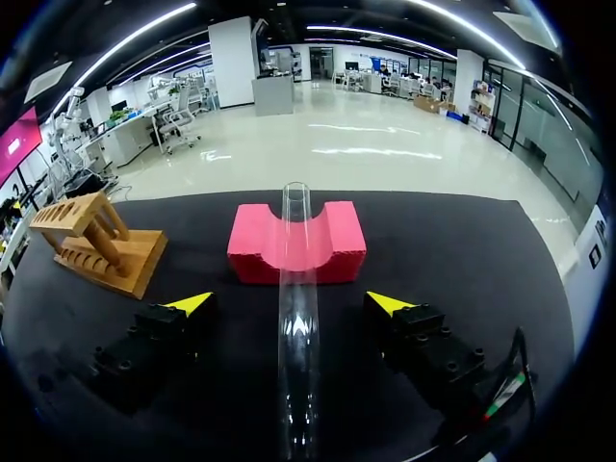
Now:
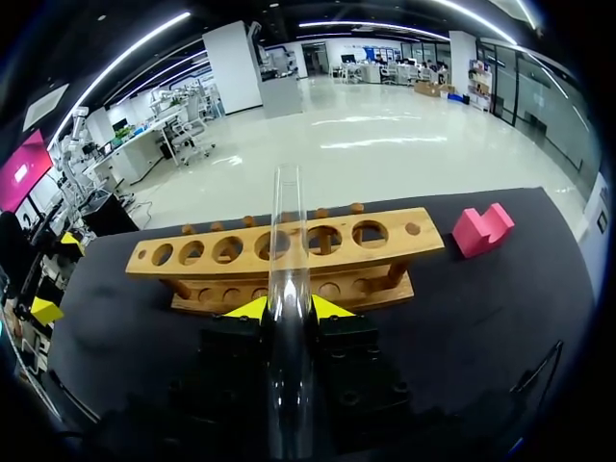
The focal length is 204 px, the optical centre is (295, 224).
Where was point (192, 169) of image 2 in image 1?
[175, 159]
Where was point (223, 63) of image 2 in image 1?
[225, 56]
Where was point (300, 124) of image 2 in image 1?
[287, 125]
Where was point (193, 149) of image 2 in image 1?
[179, 139]
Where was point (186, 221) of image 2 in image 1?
hidden
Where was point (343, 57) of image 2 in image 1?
[346, 64]
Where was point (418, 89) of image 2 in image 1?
[417, 103]
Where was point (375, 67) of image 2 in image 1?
[378, 77]
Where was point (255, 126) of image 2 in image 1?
[244, 123]
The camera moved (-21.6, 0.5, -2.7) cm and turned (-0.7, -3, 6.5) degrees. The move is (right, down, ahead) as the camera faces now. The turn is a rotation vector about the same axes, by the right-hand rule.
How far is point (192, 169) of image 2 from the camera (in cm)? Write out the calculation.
Same point in image 1: (175, 159)
Lens distortion: too large to triangulate
Estimated depth ≈ 237.1 cm
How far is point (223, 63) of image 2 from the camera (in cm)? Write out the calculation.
Same point in image 1: (225, 56)
Lens distortion: too large to triangulate
Estimated depth ≈ 329.8 cm
